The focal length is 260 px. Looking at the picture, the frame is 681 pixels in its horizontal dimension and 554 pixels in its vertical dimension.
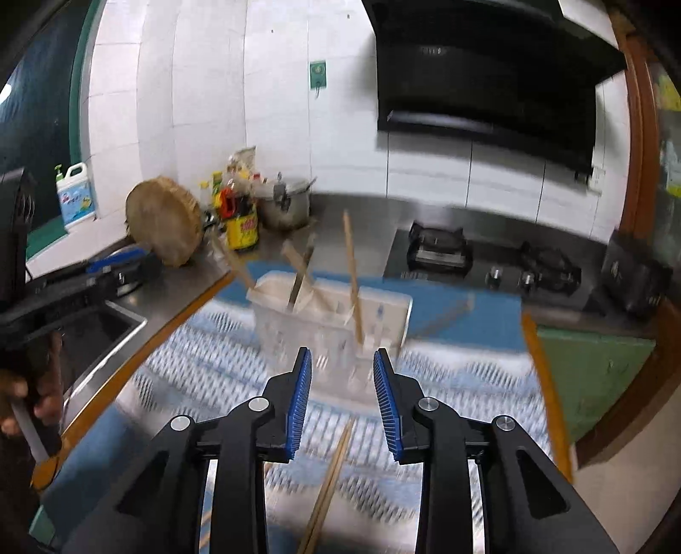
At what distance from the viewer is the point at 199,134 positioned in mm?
759

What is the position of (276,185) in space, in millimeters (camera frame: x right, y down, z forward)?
(-228, -382, 884)

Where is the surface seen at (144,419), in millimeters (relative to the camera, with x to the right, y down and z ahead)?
(-303, 200, 285)

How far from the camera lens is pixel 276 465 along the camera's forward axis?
259 millimetres

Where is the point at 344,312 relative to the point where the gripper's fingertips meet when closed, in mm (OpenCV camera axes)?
(5, -8, 203)

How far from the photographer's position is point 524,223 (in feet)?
2.776

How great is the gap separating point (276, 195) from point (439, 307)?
62.6cm

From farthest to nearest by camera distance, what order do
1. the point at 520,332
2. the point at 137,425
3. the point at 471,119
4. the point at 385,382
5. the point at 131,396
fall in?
the point at 471,119
the point at 520,332
the point at 131,396
the point at 137,425
the point at 385,382

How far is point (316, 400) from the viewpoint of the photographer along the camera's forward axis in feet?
1.122

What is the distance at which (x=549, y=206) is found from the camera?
78.8cm

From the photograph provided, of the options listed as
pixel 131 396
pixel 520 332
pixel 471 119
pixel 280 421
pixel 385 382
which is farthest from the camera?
pixel 471 119

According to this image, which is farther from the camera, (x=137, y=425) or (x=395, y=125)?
(x=395, y=125)

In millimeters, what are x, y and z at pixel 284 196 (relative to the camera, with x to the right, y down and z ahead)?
(-182, -313, 825)

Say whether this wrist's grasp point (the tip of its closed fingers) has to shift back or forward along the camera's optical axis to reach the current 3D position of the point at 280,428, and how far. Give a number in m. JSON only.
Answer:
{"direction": "back", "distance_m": 0.059}

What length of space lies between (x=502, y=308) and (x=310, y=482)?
0.476 meters

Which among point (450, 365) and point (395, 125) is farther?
point (395, 125)

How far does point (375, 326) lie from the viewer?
321mm

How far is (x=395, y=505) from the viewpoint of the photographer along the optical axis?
21.2cm

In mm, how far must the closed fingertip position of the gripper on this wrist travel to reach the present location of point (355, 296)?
178

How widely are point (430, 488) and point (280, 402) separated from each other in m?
0.056

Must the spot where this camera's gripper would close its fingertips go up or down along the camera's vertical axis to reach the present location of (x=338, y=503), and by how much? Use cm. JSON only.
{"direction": "down", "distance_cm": 19.7}

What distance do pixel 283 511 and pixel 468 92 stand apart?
1143 millimetres

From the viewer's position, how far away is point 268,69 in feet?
2.703

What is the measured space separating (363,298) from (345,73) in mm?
982

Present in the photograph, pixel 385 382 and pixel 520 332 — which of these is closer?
pixel 385 382

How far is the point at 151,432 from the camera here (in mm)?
270

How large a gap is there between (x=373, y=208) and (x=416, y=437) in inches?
40.98
